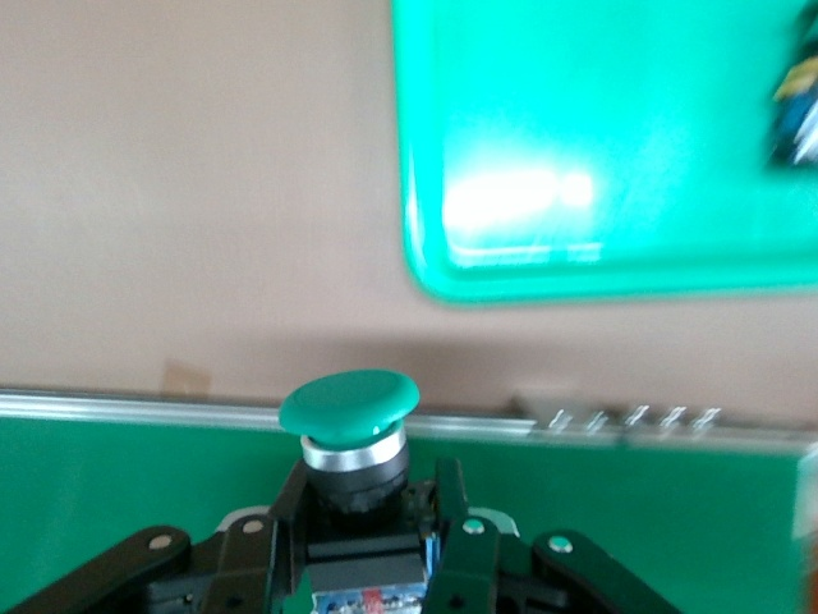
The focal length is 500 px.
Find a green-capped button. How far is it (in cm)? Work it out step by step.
Pixel: (341, 409)
Endpoints: (280, 421), (419, 398)
Span in the image = sqrt((419 - 280)^2 + (421 - 398)^2) = 141 px
Real span: about 3.9 cm
Distance = focal length * real span / span in the image = 500 * 3.9 / 141 = 13.8 cm
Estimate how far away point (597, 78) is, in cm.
25.5
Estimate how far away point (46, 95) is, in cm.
28.1
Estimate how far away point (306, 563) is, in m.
0.128
